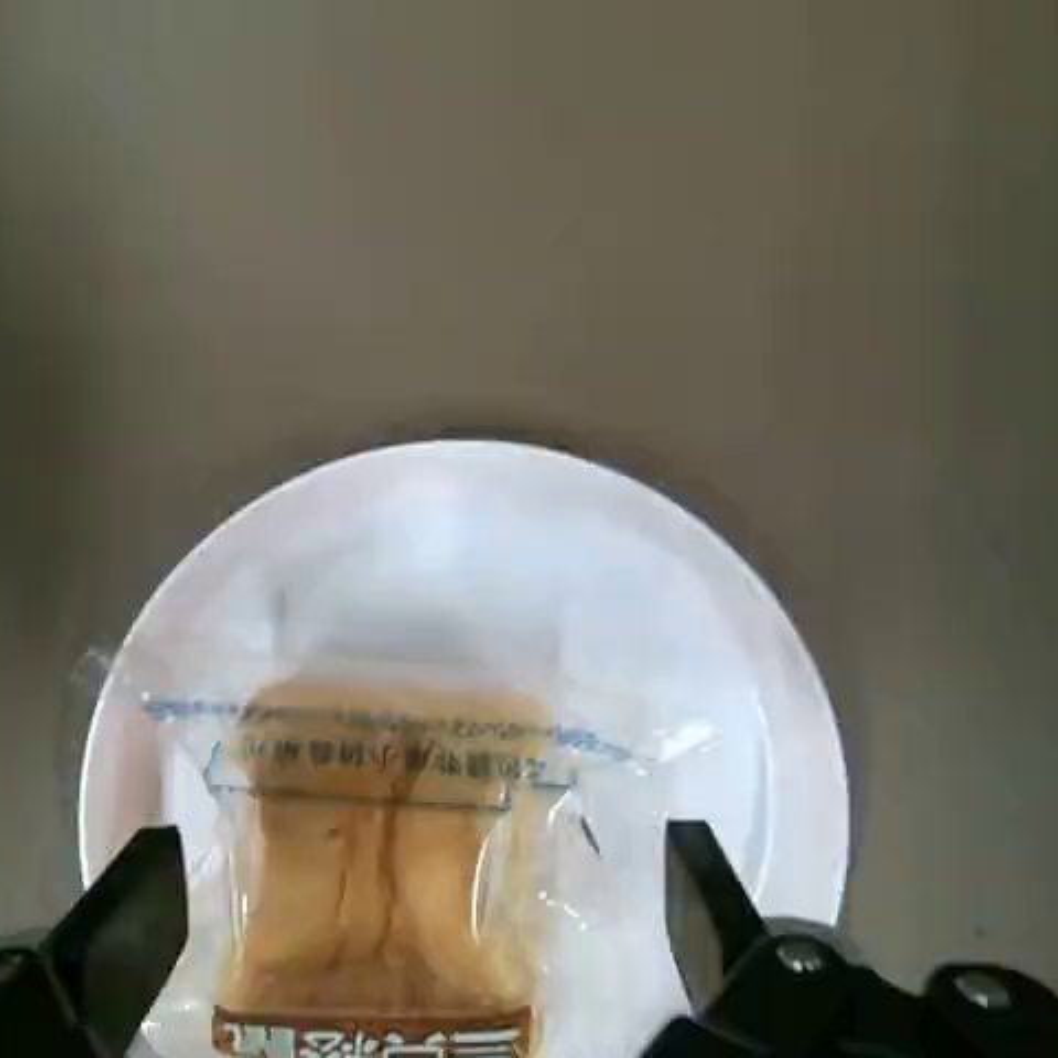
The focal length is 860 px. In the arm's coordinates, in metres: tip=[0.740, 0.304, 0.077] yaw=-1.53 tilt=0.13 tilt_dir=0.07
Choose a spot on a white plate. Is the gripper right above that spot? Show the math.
White plate: pixel (428, 545)
Going straight down, the gripper lands at: (445, 759)
Error right in the image ≈ -0.004 m
Error up in the image ≈ 0.052 m
Image right, in the arm's axes = (cos(yaw), sin(yaw)) = (cos(-1.53), sin(-1.53)) = (0.041, -0.999)
Image up, in the arm's axes = (-sin(yaw), cos(yaw)) = (0.999, 0.041)
Move = error right × image right + error up × image up = -0.004 × (0.041, -0.999) + 0.052 × (0.999, 0.041) = (0.052, 0.006) m
Goal = tip + move = (0.740, 0.304) + (0.052, 0.006) = (0.792, 0.310) m
Distance to move = √(0.052² + 0.006²) = 0.052 m
Lined up (within 0.02 m)? 0.052 ≥ 0.02, so no
